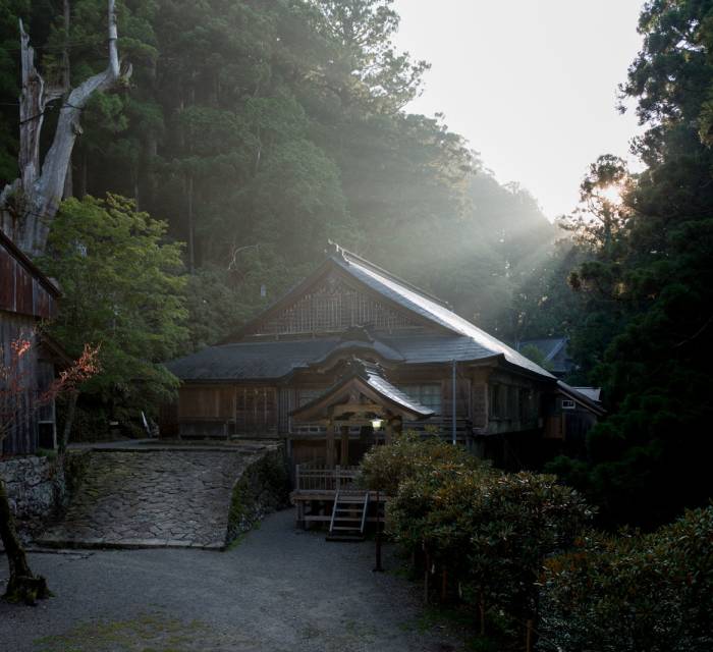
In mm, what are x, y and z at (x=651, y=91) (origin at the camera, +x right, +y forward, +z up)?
(12882, 27844, 10257)

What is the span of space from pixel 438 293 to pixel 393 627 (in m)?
35.0

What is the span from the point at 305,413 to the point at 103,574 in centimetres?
608

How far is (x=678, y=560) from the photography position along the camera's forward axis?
5.12 meters

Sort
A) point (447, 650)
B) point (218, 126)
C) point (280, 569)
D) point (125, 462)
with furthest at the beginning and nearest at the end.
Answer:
point (218, 126) → point (125, 462) → point (280, 569) → point (447, 650)

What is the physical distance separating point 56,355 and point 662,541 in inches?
553

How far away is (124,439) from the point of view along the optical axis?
25.5 meters

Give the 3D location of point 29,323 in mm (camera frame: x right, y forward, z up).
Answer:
(-7623, 14836, 59)

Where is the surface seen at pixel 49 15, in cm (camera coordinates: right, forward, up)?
(-1590, 3300, 1606)

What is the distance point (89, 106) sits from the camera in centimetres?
2831

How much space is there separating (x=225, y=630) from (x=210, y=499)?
694 cm

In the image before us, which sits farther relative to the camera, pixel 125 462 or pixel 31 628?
pixel 125 462

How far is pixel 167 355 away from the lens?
21.3 m

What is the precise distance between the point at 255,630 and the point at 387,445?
225 inches

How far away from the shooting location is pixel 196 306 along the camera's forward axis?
1186 inches

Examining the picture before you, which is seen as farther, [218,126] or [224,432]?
[218,126]

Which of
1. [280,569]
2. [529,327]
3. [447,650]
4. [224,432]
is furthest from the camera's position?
[529,327]

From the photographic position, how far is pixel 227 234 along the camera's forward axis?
3681 cm

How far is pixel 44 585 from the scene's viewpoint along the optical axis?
10070 mm

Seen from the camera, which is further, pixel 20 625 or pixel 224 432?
pixel 224 432

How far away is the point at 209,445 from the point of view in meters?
19.8

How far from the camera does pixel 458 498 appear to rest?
352 inches

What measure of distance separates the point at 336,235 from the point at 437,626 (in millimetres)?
28507
